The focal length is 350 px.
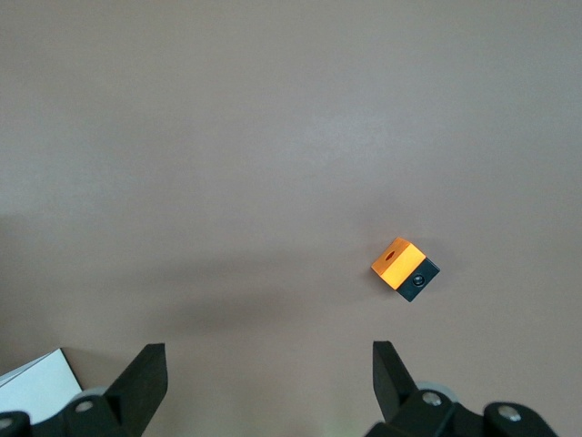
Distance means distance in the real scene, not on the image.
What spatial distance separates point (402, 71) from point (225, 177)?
35.1 cm

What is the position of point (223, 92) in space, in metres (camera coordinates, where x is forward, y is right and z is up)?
(0.597, -0.119, 0.217)

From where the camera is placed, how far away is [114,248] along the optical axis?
24.69 inches

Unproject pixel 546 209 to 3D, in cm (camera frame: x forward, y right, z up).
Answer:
(60.8, 44.3, 1.8)

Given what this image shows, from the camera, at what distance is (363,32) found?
583 millimetres

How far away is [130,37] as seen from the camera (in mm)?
590

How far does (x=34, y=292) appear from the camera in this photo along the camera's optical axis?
25.07 inches

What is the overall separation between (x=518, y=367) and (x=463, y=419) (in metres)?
0.682

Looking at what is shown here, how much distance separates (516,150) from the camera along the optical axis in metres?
0.599

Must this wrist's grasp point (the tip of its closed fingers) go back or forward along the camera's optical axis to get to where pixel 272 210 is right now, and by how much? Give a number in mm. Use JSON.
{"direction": "forward", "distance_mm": 452}

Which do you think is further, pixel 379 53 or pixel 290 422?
pixel 290 422

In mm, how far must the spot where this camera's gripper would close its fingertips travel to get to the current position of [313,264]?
464

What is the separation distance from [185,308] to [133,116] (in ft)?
1.142

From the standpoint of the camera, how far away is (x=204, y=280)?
2.069 ft

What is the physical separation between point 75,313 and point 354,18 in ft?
2.343

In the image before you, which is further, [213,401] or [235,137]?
[213,401]

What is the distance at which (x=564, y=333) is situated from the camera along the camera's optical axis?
0.631m

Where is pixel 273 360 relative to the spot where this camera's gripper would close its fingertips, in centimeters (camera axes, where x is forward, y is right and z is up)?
(48.0, -2.6, -19.7)

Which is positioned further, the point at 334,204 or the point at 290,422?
the point at 290,422

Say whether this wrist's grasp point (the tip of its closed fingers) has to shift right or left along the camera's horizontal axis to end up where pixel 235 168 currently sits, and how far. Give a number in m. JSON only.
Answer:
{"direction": "left", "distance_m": 0.088}

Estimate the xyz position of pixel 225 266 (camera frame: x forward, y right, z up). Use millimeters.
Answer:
(628, -121, -82)

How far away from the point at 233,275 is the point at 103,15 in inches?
19.44

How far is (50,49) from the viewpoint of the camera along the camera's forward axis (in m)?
0.594

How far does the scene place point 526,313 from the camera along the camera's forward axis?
2.061 feet

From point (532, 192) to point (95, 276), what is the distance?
78.9 cm
